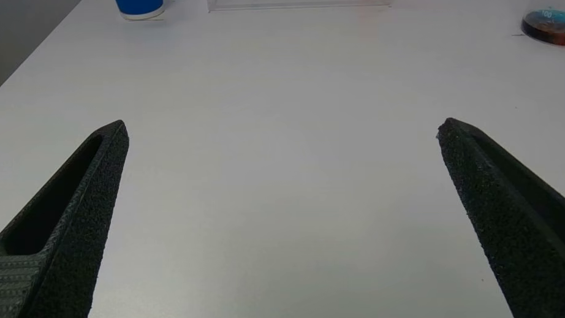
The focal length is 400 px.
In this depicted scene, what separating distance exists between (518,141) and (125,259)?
307 millimetres

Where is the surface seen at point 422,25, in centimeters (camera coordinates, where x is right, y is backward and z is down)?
(16.8, -47.9, -16.1)

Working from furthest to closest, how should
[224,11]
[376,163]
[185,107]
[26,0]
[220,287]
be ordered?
1. [26,0]
2. [224,11]
3. [185,107]
4. [376,163]
5. [220,287]

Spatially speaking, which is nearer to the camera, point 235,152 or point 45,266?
point 45,266

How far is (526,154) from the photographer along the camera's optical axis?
12.31 inches

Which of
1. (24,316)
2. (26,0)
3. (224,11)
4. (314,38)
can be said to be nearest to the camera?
(24,316)

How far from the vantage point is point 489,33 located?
1.513 ft

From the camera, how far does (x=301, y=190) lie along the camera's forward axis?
0.289m

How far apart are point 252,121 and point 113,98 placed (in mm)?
144

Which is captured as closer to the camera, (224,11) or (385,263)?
(385,263)

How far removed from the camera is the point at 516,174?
97mm

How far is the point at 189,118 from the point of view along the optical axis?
0.352 metres

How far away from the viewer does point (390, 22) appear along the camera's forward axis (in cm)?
48.7

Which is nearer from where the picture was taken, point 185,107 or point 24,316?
point 24,316

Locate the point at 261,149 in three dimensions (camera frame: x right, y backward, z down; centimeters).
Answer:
(-1.8, -32.1, -0.8)

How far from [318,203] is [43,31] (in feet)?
2.452

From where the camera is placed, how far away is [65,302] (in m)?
0.076

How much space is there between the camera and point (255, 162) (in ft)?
1.017

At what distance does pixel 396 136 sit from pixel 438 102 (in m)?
0.066

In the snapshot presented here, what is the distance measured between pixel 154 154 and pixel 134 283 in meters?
0.116

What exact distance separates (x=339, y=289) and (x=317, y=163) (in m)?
0.104

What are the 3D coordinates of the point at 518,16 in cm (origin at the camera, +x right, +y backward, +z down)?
(28.8, -49.3, -17.5)

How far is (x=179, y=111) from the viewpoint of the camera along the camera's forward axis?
358 millimetres
